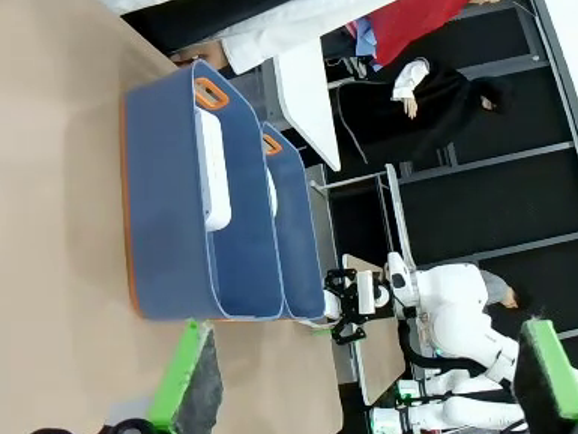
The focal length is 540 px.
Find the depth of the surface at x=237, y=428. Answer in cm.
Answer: 66.5
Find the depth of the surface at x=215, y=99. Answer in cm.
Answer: 66.6
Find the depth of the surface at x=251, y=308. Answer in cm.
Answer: 67.5
